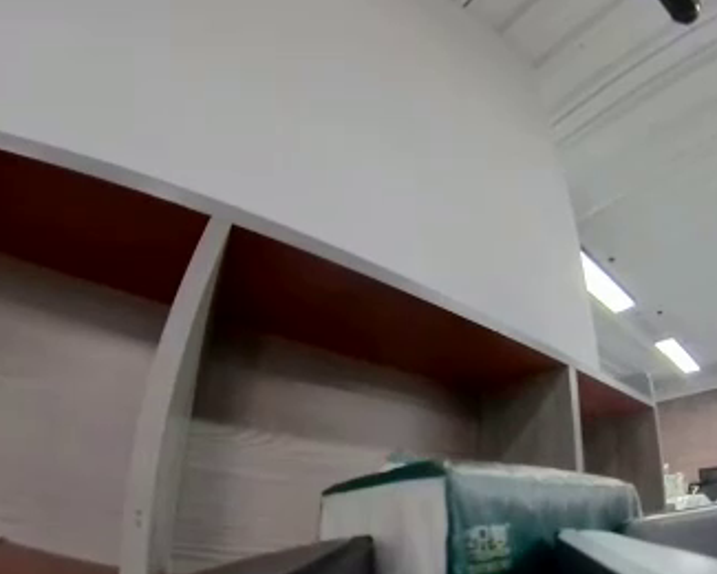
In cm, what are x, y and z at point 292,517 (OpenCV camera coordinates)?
(-6.4, 18.1, 23.3)

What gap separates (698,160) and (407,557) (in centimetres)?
237.2

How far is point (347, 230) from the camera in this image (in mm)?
392

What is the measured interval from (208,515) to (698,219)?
9.200 feet

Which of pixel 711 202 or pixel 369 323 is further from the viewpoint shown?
pixel 711 202

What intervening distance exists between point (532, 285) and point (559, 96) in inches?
56.66

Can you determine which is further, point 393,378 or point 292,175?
point 292,175

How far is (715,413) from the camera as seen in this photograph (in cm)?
271.0

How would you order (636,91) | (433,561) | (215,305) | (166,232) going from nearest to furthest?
(433,561), (166,232), (215,305), (636,91)

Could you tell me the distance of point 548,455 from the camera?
0.244 meters

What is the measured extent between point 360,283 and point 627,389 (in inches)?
14.06

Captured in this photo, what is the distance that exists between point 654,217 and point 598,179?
55.1 cm

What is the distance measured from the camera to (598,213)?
1.848 meters

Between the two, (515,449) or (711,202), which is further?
(711,202)

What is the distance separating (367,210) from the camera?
1.381 feet

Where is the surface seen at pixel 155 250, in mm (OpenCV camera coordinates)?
(-132, -28, 218)

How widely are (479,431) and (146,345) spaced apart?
346mm

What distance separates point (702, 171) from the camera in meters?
1.314

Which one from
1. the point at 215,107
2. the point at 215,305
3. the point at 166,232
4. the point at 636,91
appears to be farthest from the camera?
the point at 636,91

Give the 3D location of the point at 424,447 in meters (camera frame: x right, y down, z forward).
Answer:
(0.063, 0.164, 0.311)

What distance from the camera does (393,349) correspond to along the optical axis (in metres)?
0.302

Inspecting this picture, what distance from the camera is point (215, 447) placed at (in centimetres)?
24.2

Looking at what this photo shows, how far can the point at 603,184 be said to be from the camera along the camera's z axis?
1683 mm
